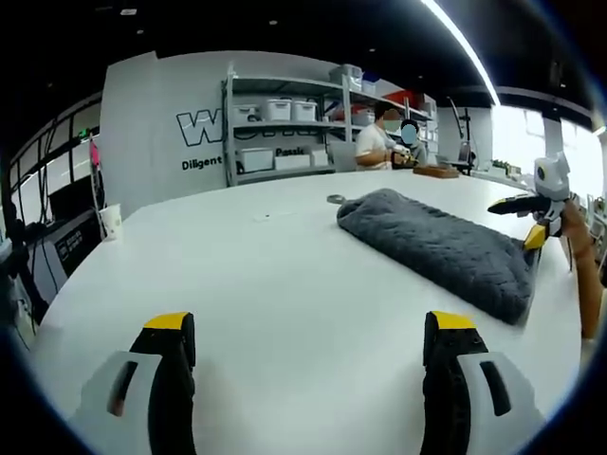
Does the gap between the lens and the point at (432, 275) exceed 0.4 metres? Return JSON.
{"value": false}
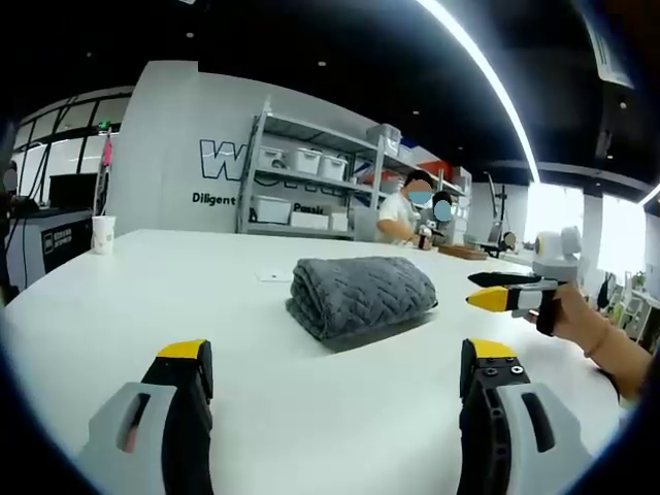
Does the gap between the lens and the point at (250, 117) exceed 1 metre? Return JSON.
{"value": true}
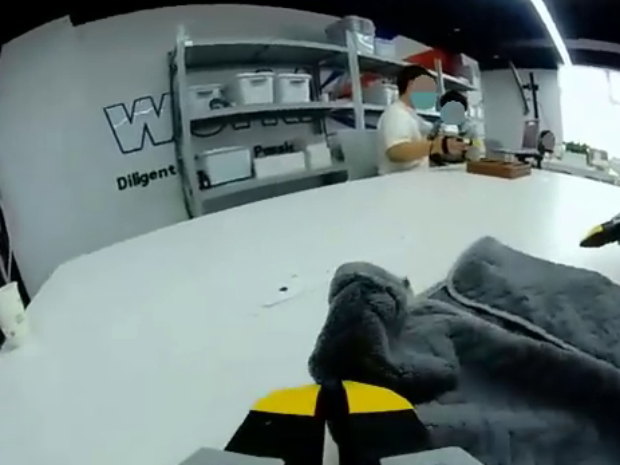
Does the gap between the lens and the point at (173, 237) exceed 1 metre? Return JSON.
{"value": false}
